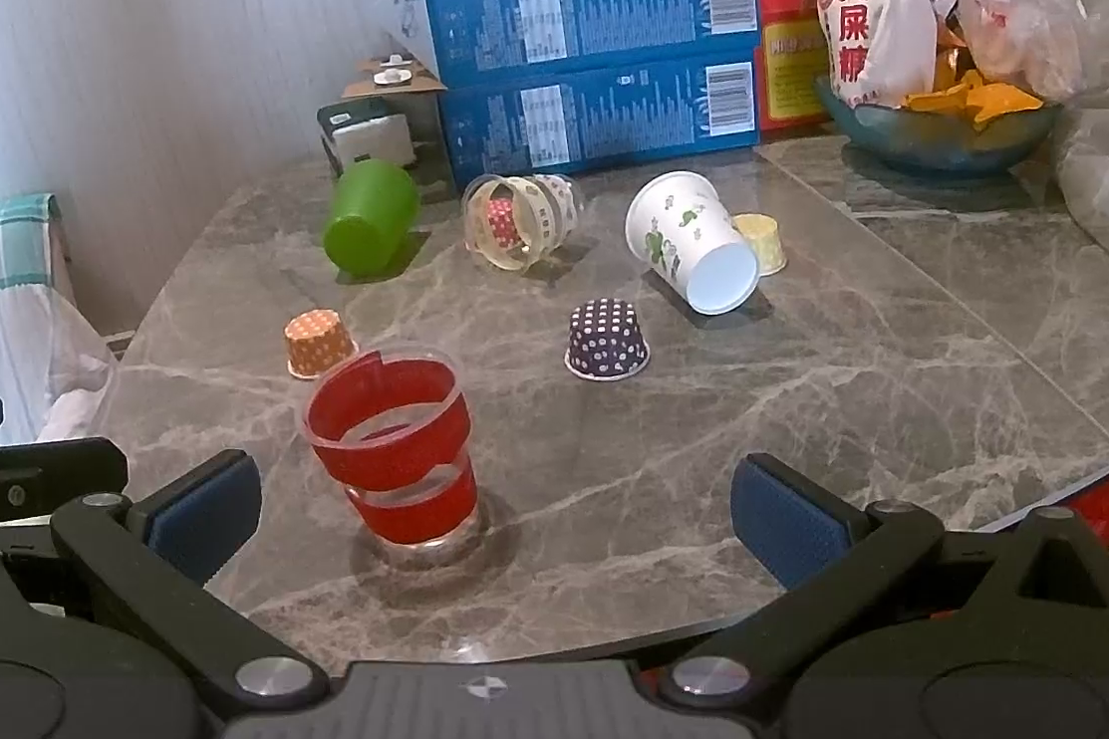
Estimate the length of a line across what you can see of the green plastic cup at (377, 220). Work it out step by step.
True span ≈ 6.3 cm
Edges: (331, 207), (408, 229)
Span in pixels = √((408 - 331)² + (229 - 207)²) = 80 px
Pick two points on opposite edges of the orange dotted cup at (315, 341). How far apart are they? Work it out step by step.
True span ≈ 4.2 cm
Edges: (287, 358), (344, 325)
Span in pixels = √((344 - 287)² + (358 - 325)²) = 66 px
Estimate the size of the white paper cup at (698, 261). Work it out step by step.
True span ≈ 9.7 cm
Edges: (649, 183), (730, 310)
Span in pixels = √((730 - 649)² + (310 - 183)²) = 151 px
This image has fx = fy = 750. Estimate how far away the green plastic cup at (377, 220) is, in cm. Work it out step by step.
Depth = focal length · true span / span in pixels = 750 · 6.3 / 80 = 59.1 cm
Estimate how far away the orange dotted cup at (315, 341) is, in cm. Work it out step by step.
Depth = focal length · true span / span in pixels = 750 · 4.2 / 66 = 47.7 cm
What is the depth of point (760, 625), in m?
0.063
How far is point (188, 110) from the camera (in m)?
0.871
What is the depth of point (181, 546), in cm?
9.4
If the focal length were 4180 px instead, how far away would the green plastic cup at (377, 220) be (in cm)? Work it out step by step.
Depth = focal length · true span / span in pixels = 4180 · 6.3 / 80 = 329.2 cm
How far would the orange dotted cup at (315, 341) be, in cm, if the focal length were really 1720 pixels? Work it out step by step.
Depth = focal length · true span / span in pixels = 1720 · 4.2 / 66 = 109.5 cm
